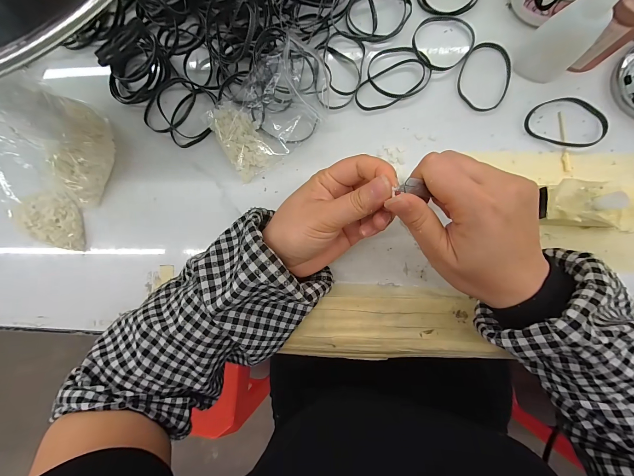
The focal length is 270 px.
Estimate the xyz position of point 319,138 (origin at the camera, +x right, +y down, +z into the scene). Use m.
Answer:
(0.003, -0.105, 0.279)

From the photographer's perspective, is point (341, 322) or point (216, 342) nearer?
point (216, 342)

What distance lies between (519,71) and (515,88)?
0.053 ft

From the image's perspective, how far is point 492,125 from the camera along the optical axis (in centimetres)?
26.7

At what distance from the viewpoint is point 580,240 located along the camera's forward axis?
253 millimetres

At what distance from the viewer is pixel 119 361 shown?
22.4 cm

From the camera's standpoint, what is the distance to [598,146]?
255mm

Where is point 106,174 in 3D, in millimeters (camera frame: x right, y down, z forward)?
(-226, -69, 287)

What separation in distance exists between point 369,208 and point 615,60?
0.299m

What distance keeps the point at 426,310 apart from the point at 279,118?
0.802ft

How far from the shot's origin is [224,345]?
0.237 metres

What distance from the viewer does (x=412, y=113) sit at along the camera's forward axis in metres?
0.274

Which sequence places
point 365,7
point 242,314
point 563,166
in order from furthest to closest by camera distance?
point 365,7 → point 563,166 → point 242,314

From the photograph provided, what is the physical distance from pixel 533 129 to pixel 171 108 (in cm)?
37.7

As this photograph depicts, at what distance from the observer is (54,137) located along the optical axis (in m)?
0.245

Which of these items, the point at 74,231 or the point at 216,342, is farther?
the point at 74,231

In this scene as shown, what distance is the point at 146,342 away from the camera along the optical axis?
225 millimetres

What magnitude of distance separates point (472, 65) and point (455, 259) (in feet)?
0.724

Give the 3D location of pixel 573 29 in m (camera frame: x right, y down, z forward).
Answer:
(0.208, -0.169, 0.216)

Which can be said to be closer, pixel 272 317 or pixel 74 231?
pixel 272 317

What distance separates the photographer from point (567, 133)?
0.259 m

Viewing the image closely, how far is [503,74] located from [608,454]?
0.345 m

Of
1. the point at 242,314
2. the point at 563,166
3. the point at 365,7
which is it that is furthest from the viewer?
the point at 365,7
